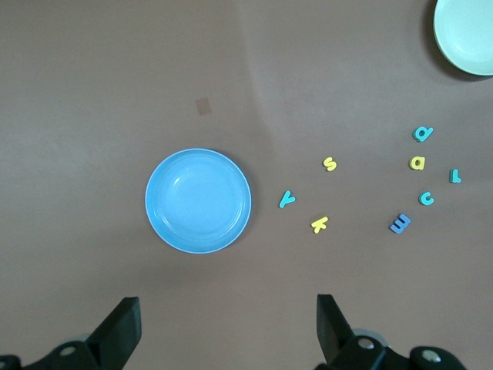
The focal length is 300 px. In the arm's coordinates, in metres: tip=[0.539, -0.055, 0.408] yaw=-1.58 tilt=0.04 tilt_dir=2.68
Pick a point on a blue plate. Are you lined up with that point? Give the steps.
Blue plate: pixel (198, 200)
Going straight down, the gripper lands at: (247, 195)
Gap right in the picture ≈ -0.095 m
Gap up in the picture ≈ -0.009 m
Picture right, in the arm's axes = (cos(yaw), sin(yaw)) = (cos(-1.58), sin(-1.58)) = (-0.009, -1.000)
Picture up, in the arm's axes = (-sin(yaw), cos(yaw)) = (1.000, -0.009)
Move = gap right * picture right + gap up * picture up = -0.095 * (-0.009, -1.000) + (-0.009) * (1.000, -0.009) = (-0.008, 0.095) m
Goal = tip + move = (0.539, -0.055) + (-0.008, 0.095) = (0.531, 0.040) m
Length of the move = sqrt((-0.008)^2 + 0.095^2) = 0.095 m
Lined up (within 0.02 m)? 0.095 >= 0.02, so no
